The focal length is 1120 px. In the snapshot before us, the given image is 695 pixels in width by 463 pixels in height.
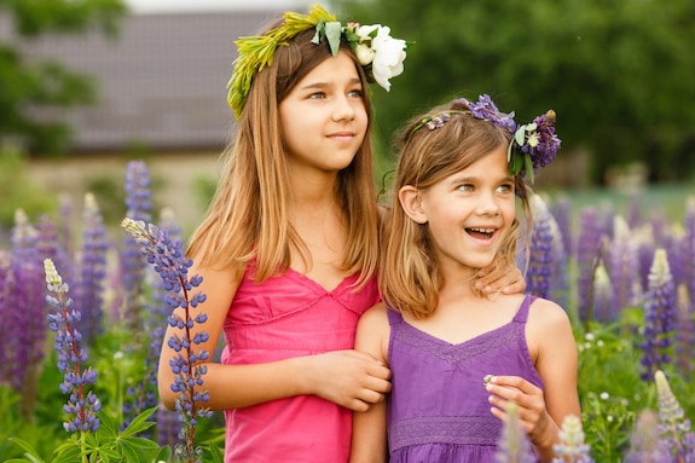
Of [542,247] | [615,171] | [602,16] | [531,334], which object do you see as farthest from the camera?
[615,171]

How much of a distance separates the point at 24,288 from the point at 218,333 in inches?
69.7

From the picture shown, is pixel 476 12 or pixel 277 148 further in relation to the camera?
pixel 476 12

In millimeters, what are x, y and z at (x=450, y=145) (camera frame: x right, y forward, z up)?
(297, 3251, 248)

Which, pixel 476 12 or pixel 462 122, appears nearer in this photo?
pixel 462 122

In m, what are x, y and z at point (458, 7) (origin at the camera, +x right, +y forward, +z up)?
(3.00, 30.28, 6.03)

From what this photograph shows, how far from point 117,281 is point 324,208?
338 cm

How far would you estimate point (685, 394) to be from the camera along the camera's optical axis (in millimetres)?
4200

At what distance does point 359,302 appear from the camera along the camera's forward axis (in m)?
3.48

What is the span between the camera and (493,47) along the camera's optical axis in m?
28.5

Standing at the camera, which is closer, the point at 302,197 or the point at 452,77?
the point at 302,197

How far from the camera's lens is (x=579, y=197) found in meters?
24.6

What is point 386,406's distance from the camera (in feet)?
10.9

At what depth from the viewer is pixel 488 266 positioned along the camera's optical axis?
3.30m

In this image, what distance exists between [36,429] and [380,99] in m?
26.8

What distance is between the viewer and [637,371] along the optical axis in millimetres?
4371

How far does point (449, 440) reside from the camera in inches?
122

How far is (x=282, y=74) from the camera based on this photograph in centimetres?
350

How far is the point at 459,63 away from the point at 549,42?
238cm

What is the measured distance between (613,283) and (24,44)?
29631 mm

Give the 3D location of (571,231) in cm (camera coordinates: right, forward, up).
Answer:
(140, 704, 0)

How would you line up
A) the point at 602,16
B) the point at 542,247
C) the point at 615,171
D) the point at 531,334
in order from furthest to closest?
the point at 615,171, the point at 602,16, the point at 542,247, the point at 531,334

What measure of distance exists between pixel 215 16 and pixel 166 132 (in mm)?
6065
